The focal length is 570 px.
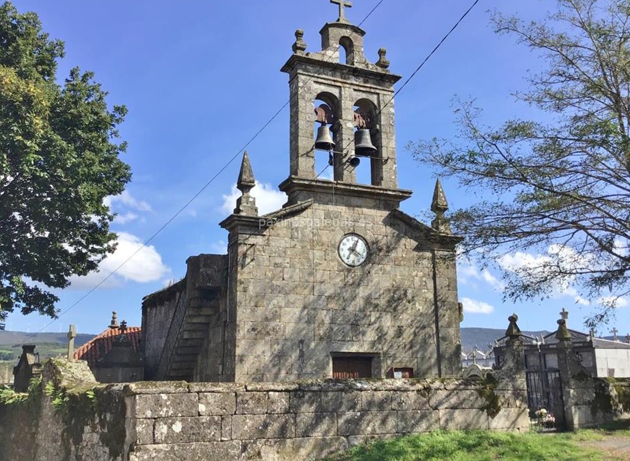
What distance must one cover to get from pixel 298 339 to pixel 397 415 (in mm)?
5188

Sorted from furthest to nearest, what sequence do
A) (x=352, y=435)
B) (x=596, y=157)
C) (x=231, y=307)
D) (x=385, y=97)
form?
1. (x=385, y=97)
2. (x=231, y=307)
3. (x=596, y=157)
4. (x=352, y=435)

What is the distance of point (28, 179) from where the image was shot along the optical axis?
1816cm

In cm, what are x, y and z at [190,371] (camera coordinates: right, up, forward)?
(-359, -407, 1656)

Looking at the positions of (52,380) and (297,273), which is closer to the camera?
(52,380)

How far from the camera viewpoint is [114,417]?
8158mm

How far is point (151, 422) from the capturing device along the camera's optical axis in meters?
7.47

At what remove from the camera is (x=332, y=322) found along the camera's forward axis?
47.6ft

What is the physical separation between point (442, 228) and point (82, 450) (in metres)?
10.6

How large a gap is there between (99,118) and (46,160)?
118 inches

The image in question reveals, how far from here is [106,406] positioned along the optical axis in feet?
27.7

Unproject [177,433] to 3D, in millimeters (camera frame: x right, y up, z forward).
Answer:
(-1814, -2680, 7575)

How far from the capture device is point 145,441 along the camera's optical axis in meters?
7.38

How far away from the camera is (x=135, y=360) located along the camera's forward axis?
1933 centimetres

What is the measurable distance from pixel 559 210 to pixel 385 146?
6.35 metres

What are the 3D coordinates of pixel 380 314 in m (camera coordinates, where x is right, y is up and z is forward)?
(1.72, -2.21, 15.08)

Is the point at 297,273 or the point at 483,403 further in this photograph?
the point at 297,273

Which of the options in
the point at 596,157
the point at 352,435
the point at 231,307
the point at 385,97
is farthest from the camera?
the point at 385,97

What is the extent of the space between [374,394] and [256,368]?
196 inches

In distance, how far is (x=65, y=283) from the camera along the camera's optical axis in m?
20.9

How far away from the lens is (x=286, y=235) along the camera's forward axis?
14.6 metres

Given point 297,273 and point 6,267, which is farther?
point 6,267

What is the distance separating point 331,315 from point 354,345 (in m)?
0.98
